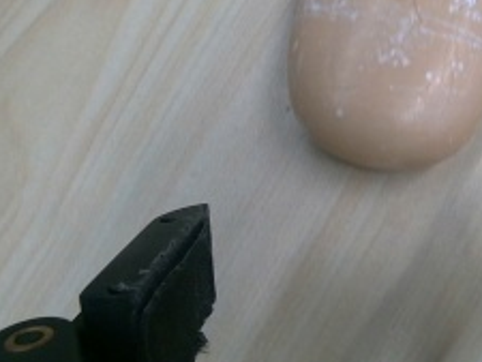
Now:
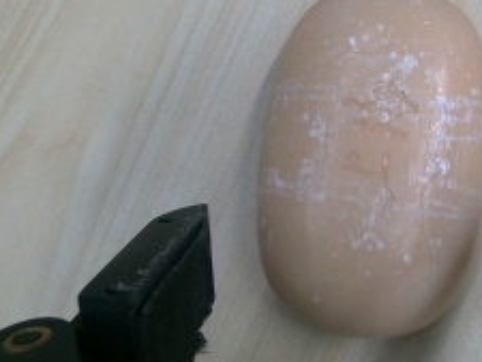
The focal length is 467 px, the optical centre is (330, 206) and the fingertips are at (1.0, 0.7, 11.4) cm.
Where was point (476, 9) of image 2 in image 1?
out of view
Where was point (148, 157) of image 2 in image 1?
[189, 11]
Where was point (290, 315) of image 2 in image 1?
[312, 147]
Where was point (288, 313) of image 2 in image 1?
[310, 144]
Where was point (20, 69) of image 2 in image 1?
out of view
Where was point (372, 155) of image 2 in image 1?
out of view
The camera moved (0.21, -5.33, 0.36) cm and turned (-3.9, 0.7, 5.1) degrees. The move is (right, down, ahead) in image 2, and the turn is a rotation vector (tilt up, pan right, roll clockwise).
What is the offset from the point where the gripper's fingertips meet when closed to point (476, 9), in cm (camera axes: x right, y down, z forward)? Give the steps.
Same point in image 1: out of view, so can't triangulate
Estimated depth ≈ 13.8 cm
Right of the camera = (x - centre x) × depth / focal length = (476 - 330) × 13.8 / 467 = 4.3 cm
Down from the camera = (y - centre y) × depth / focal length = (9 - 206) × 13.8 / 467 = -5.8 cm
Offset = (right, down, depth) - fingertips = (4.3, -5.8, 13.8) - (1.0, 0.7, 11.4) = (3.3, -6.5, 2.4) cm
Between the fingers? no
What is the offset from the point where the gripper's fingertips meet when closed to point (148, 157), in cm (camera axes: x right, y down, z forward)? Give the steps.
Same point in image 1: (189, 11)
Lens distortion: small
Corrected for the turn = (189, 11) rotated by (3.9, -0.7, -5.1) degrees = (159, -14)
Disparity in y = -14 - 157 = -171 px
Pixels from centre = -14 - 206 = -220 px
Depth = (focal length × move down - pixels from centre × move ahead) / disparity = (467 × (-5.33) - (-220) × 0.36) / (-171) = (-2489.11 - (-79.2)) / (-171) = -2409.91 / (-171) = 14.1 cm
Right of the camera = (x - centre x) × depth / focal length = (148 - 330) × 14.1 / 467 = -5.5 cm
Down from the camera = (y - centre y) × depth / focal length = (157 - 206) × 14.1 / 467 = -1.5 cm
Offset = (right, down, depth) - fingertips = (-5.5, -1.5, 14.1) - (1.0, 0.7, 11.4) = (-6.5, -2.2, 2.7) cm
Between the fingers? no
